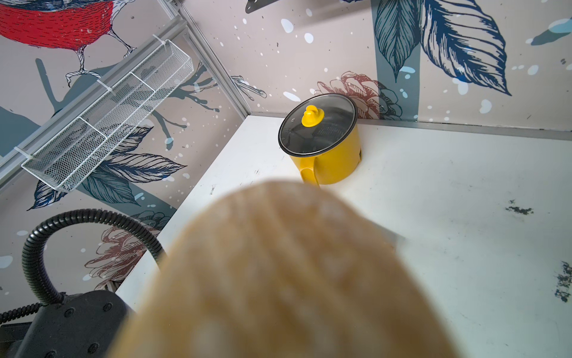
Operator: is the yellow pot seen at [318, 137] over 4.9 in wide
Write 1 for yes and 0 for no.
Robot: 1
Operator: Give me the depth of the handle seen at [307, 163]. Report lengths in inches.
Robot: 15.1 in.
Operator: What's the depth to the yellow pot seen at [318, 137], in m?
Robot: 0.396 m.
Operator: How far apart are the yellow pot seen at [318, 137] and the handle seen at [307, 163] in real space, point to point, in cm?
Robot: 5.5 cm.
